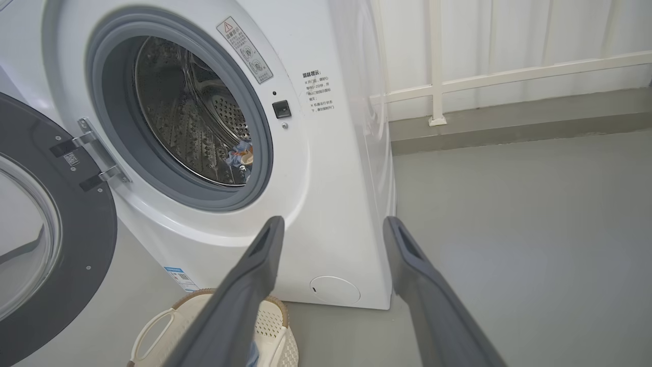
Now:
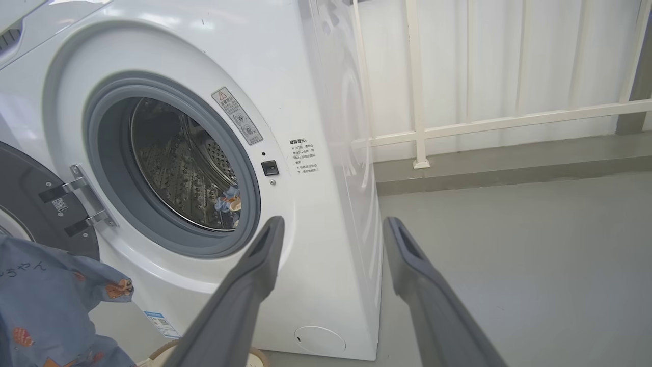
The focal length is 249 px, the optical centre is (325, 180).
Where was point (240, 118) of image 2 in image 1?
[248, 52]
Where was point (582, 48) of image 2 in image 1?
out of view
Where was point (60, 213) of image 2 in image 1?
[72, 167]
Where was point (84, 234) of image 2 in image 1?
[99, 189]
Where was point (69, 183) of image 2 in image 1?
[78, 138]
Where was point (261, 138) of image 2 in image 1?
[271, 75]
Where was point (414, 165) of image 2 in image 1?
[430, 122]
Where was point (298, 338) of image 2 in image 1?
[314, 289]
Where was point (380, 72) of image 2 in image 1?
[395, 19]
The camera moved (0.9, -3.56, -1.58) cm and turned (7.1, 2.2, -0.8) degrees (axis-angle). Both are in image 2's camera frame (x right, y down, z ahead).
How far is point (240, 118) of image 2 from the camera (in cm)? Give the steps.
Match in image 1: (248, 52)
Lens distortion: small
Corrected for the turn = (248, 52) rotated by (-7.1, -2.2, 0.8) degrees = (243, 87)
Disparity in y = 87 - 118 = -31 px
Pixels from centre = 87 - 180 = -93 px
Depth = (focal length * move down - pixels from centre * move ahead) / disparity = (249 * (-3.56) - (-93) * (-1.58)) / (-31) = (-886.44 - 146.94) / (-31) = -1033.38 / (-31) = 33.3 cm
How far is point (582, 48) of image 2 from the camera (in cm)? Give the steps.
Match in image 1: out of view, so can't triangulate
Estimated depth: about 77.6 cm
